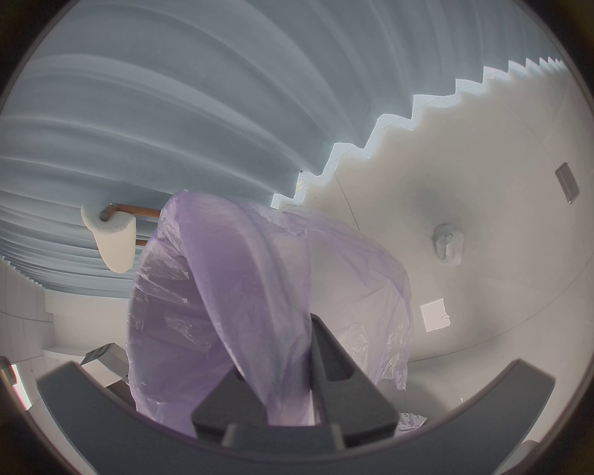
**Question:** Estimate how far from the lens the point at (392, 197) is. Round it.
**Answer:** 18 in

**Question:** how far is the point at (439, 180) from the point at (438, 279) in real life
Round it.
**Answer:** 11 in

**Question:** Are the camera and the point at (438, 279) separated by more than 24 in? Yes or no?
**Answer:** no

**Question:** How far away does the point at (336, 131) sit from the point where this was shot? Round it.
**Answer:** 20 in

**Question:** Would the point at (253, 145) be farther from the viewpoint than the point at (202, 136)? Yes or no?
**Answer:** yes

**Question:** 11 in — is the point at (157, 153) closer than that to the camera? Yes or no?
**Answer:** no

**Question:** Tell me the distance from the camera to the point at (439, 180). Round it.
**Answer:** 15 in

